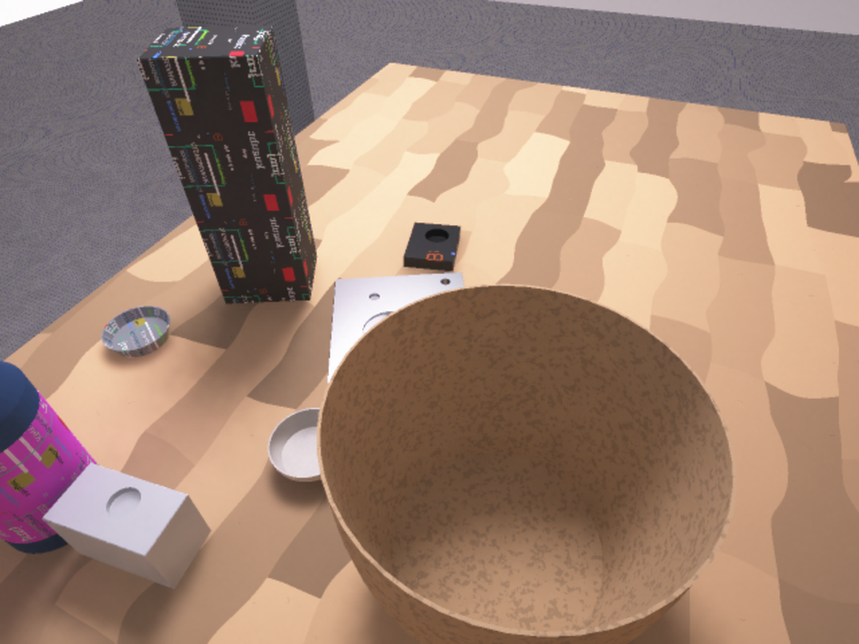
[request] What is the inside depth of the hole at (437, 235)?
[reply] 1cm.
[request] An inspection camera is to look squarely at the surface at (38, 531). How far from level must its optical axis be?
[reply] 0 degrees.
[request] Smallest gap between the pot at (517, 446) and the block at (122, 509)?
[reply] 10cm.
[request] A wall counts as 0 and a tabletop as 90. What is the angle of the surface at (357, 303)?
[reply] 90 degrees.
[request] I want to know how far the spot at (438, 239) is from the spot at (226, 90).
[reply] 26cm.
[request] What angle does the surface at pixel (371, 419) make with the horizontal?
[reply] 82 degrees.
